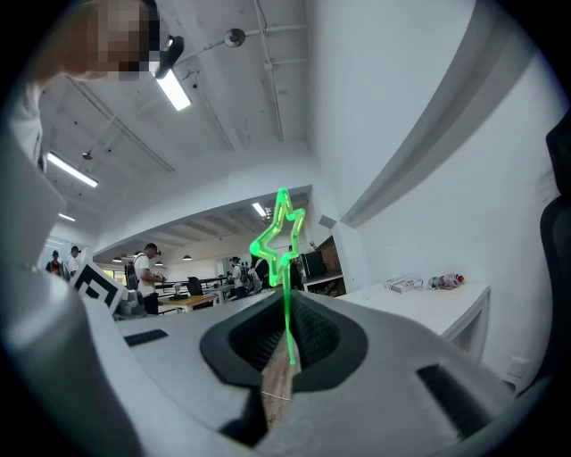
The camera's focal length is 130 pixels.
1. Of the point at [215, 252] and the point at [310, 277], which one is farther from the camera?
the point at [215, 252]
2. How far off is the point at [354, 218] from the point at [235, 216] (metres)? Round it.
4.7 metres
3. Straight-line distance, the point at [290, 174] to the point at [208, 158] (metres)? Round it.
1.7 metres
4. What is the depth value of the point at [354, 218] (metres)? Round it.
1.5 metres
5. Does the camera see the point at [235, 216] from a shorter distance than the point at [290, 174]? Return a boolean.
false
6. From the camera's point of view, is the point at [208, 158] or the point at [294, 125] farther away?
the point at [208, 158]
